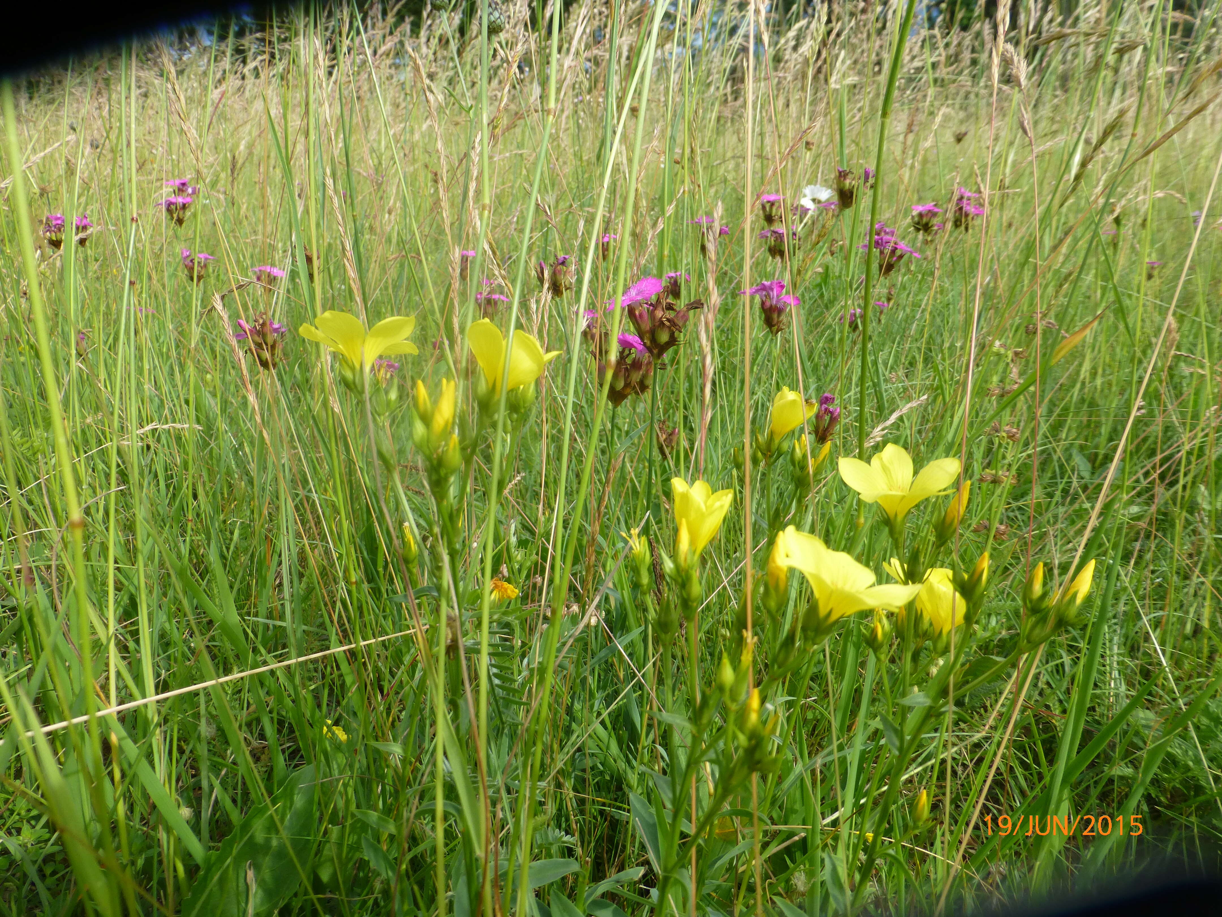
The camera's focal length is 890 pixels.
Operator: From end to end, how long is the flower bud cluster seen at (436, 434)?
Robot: 0.025m.
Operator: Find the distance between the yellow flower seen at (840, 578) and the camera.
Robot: 0.204m.
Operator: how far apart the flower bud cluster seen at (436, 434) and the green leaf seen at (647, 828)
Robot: 0.132m.
